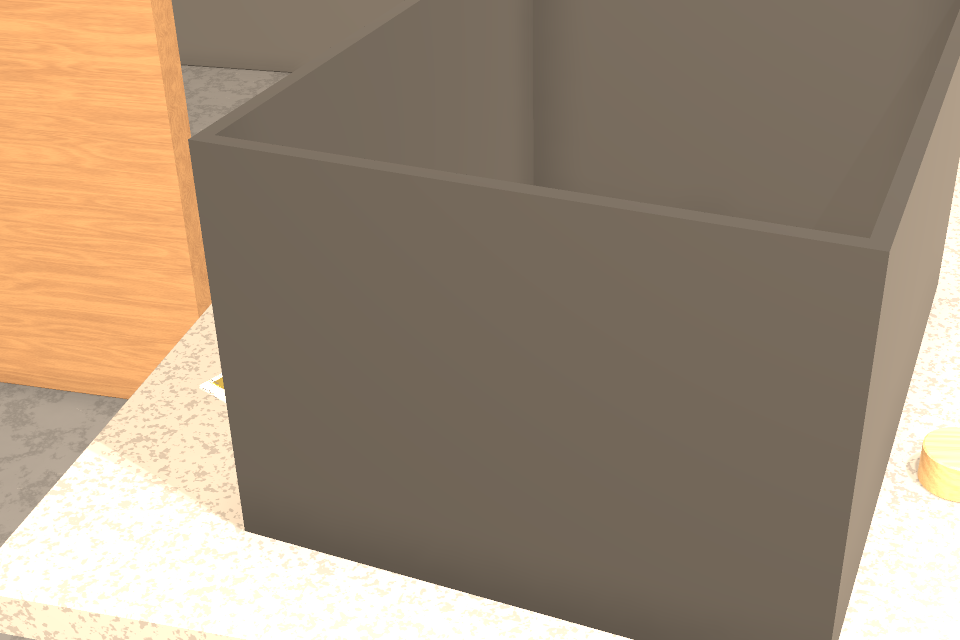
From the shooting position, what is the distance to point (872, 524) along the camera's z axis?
0.686m

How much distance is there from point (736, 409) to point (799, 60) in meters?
0.396

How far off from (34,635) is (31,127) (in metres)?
1.274

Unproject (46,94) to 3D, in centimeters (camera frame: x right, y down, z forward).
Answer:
(-57.9, -30.1, 177.3)

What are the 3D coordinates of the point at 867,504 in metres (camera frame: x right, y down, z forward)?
(0.184, 0.087, 0.629)

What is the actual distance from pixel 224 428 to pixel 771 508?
13.83 inches

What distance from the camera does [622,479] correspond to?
57.6 centimetres

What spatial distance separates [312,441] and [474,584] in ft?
0.344

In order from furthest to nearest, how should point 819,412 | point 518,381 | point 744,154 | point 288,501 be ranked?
1. point 744,154
2. point 288,501
3. point 518,381
4. point 819,412

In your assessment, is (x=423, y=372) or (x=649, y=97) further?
(x=649, y=97)

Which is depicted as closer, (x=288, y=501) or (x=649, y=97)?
(x=288, y=501)

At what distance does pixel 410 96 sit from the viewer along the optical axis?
76.2cm

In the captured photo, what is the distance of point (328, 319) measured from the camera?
600mm

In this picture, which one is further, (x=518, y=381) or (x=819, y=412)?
(x=518, y=381)

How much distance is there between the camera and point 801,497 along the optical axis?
21.36 inches

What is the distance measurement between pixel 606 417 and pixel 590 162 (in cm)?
42.2

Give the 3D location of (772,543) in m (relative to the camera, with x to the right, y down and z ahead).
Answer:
(0.123, 0.094, 0.560)

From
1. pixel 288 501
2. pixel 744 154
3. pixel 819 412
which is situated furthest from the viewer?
pixel 744 154

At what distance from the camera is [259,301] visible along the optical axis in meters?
0.612

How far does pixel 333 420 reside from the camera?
62.9cm

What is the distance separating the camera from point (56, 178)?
1838mm

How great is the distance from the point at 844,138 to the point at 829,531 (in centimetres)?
39.7

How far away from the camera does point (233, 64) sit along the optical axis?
3.269m
